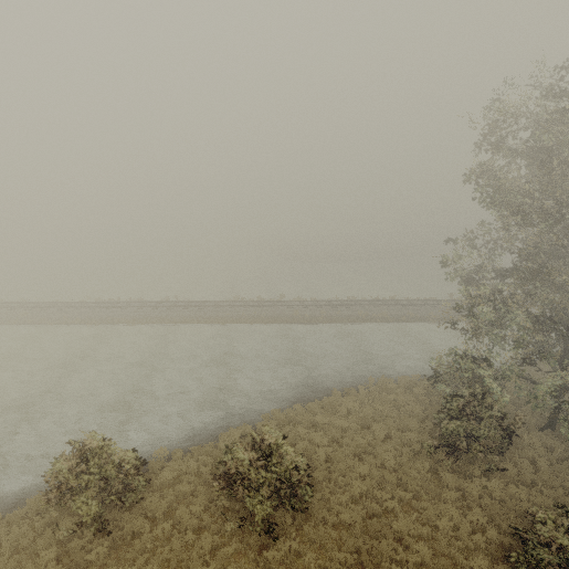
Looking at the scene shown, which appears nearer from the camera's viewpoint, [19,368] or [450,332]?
[19,368]

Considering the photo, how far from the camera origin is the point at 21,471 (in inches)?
511

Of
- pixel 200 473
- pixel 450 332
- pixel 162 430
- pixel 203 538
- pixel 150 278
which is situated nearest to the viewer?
pixel 203 538

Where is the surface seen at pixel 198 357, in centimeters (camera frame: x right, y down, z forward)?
(-615, 524, 2435)

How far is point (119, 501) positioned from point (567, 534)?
1267 cm

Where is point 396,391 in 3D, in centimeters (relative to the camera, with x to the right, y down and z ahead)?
(618, 607, 1991)

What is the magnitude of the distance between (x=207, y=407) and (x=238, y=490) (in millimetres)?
8269

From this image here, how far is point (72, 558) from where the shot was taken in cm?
909

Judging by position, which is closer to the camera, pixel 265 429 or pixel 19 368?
pixel 265 429

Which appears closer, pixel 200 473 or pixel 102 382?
pixel 200 473

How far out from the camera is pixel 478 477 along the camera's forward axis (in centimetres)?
1393

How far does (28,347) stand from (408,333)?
30.5m

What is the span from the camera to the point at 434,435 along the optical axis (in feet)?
54.2

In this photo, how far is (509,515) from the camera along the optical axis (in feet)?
39.3

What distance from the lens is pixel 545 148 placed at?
14778 millimetres

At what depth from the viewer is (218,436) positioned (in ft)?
51.3

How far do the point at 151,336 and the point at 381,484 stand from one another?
68.7ft

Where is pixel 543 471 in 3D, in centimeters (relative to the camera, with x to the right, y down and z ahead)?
(1021, 747, 1435)

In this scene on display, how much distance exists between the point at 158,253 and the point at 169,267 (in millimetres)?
19633

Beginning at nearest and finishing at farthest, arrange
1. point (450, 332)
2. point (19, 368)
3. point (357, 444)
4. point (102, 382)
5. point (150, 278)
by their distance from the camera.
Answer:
point (357, 444) → point (102, 382) → point (19, 368) → point (450, 332) → point (150, 278)
